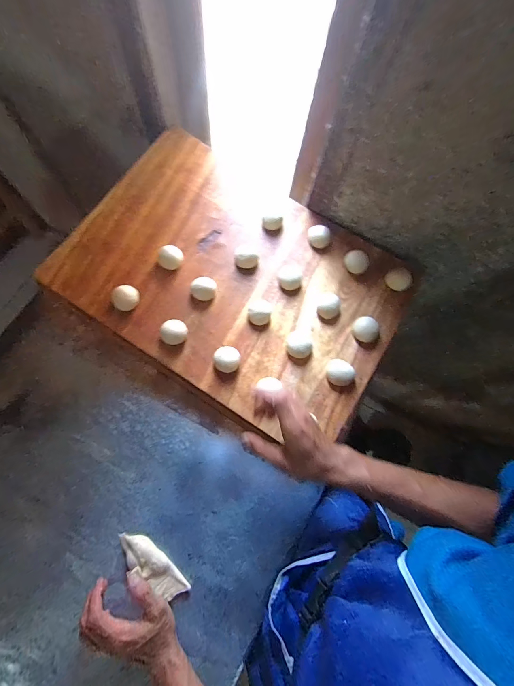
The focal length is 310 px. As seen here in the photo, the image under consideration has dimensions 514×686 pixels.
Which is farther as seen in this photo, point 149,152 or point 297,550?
point 149,152

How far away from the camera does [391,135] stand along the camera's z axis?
18.05 inches

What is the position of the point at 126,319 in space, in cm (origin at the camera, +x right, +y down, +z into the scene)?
(-23.0, -4.1, 54.6)

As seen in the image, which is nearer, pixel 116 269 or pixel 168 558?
pixel 168 558

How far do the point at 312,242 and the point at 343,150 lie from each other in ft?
0.528

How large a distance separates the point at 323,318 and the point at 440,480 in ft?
0.986

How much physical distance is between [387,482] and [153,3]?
0.816 metres

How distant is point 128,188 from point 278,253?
1.061ft

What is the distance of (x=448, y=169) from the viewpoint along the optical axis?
45.8cm

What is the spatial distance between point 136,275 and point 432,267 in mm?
589

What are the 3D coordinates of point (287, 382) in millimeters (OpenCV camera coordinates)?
(54, 68, 538)

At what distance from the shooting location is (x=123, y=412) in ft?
1.745

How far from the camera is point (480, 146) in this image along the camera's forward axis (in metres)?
0.414

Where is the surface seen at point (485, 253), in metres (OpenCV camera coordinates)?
(0.412, -0.161, 0.556)

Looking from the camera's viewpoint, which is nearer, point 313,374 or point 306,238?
point 313,374

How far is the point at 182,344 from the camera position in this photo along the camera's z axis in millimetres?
538

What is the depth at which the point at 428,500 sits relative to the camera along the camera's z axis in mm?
389

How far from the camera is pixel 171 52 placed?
572 mm

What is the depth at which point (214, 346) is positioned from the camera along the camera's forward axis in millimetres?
548

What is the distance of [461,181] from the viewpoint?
0.464m

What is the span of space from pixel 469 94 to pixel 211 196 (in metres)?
0.437
